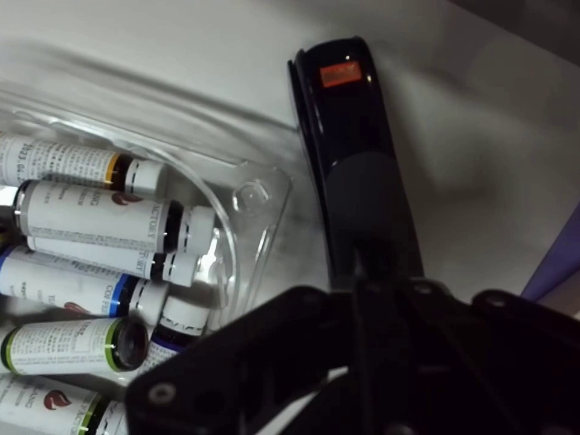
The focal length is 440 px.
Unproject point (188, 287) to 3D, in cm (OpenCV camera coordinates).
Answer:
(-4.8, 3.3, 21.1)

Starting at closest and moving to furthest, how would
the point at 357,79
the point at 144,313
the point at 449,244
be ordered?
the point at 357,79
the point at 144,313
the point at 449,244

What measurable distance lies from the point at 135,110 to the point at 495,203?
186 millimetres

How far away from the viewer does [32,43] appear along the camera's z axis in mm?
207

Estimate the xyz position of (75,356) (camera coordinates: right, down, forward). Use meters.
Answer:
(-0.094, 0.061, 0.195)

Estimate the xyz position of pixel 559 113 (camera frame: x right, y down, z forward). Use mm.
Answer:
(136, -52, 222)

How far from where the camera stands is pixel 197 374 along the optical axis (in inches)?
3.56

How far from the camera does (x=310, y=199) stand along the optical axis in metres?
0.225

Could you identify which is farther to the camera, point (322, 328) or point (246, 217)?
point (246, 217)

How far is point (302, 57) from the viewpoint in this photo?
0.576ft

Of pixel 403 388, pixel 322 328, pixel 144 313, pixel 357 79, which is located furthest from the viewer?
pixel 144 313

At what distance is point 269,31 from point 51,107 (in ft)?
0.359

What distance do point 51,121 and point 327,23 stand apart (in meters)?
0.140

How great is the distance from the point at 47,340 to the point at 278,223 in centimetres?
11.9

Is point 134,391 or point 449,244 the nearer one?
point 134,391

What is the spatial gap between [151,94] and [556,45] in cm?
19.9

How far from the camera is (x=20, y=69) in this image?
20.9 centimetres

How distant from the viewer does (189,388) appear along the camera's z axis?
8.7 centimetres

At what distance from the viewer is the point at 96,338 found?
0.194 metres

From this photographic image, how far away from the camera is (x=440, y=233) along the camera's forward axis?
231mm

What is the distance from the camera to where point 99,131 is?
0.215 meters

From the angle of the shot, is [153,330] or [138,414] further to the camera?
[153,330]

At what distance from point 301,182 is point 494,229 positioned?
0.342 feet
